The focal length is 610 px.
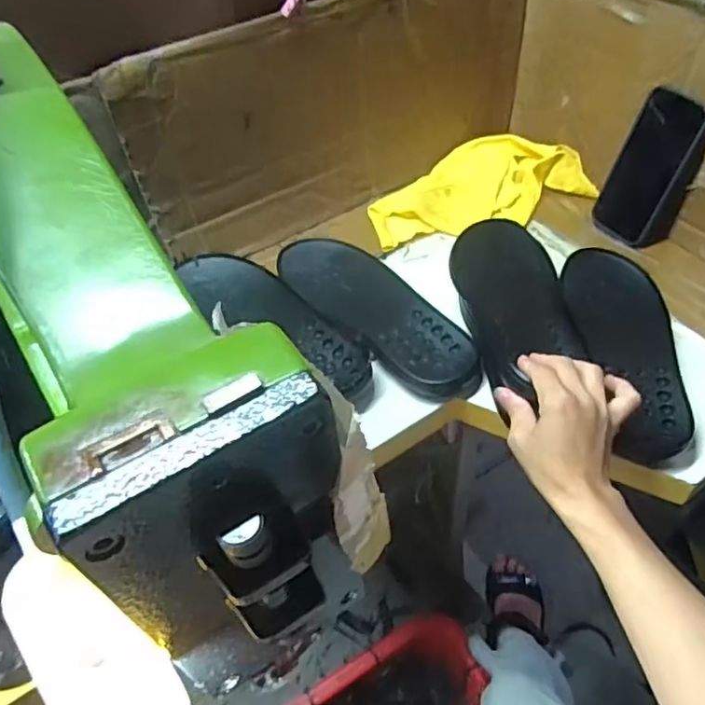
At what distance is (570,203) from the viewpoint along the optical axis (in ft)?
2.669

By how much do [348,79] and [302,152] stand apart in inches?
3.90

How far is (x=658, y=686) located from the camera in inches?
14.64

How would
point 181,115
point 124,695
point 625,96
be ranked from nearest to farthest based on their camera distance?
point 124,695
point 181,115
point 625,96

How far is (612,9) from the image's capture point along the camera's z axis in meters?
0.714

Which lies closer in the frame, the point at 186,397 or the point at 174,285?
the point at 186,397

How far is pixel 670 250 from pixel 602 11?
0.291 m

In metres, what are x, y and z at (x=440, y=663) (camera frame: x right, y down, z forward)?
(0.155, 0.543, 1.025)

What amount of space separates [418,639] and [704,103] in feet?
2.997

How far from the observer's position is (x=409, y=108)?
2.690 ft

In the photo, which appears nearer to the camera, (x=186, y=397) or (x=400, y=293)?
(x=186, y=397)

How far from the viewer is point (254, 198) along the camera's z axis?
2.558 ft

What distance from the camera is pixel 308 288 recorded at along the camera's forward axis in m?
0.712

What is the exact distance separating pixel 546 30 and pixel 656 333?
1.452ft

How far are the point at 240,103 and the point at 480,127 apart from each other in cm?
37.4

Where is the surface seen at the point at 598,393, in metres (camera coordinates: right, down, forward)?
(0.198, 0.034, 0.476)

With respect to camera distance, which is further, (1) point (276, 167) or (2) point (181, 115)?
(1) point (276, 167)

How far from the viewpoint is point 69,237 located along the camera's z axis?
9.23 inches

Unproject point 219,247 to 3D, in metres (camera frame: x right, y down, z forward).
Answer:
(-0.157, -0.124, 0.753)

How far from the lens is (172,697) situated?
19.5 centimetres

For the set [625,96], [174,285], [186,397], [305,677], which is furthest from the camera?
[305,677]

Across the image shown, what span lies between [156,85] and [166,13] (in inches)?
2.55

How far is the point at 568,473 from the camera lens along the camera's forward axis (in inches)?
17.19
